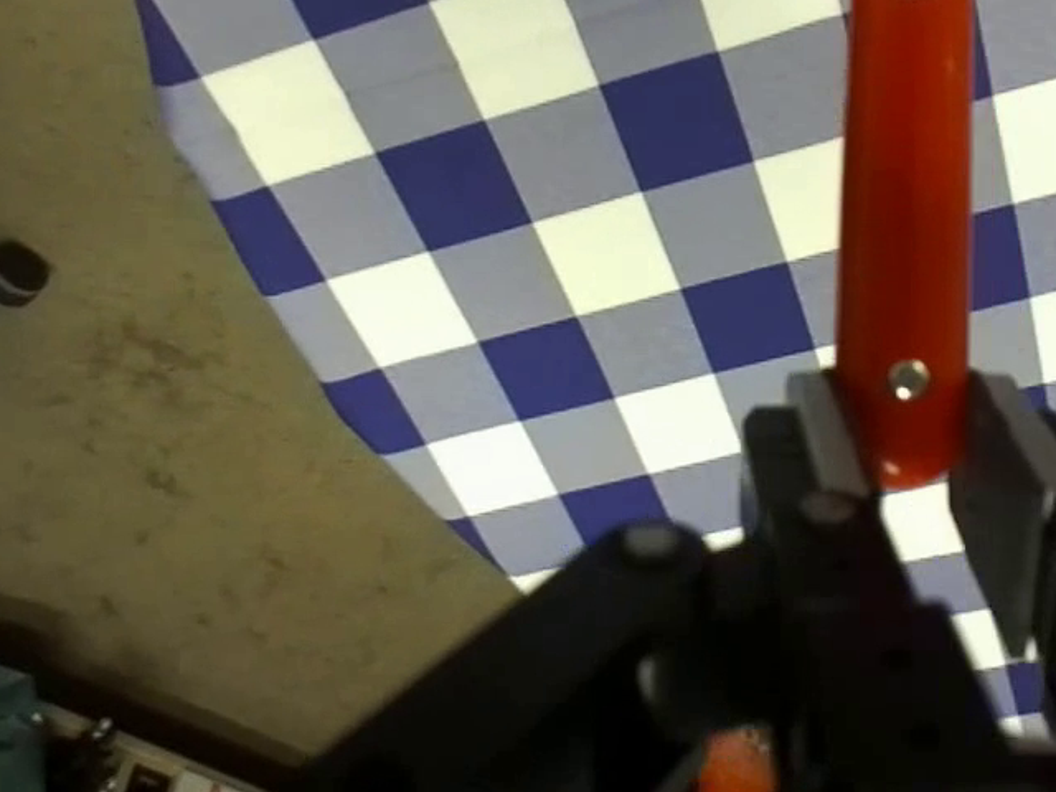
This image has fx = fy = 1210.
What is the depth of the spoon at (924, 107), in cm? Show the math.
Physical span: about 1.5 cm
Opposite edges: (845, 105), (971, 109)
Span in pixels = sqrt((971 - 845)^2 + (109 - 105)^2) = 126 px
Depth = focal length * physical span / span in pixels = 1210 * 1.5 / 126 = 14.4 cm
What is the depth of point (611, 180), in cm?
42.4
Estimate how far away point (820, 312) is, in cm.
45.6
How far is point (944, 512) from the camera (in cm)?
52.1
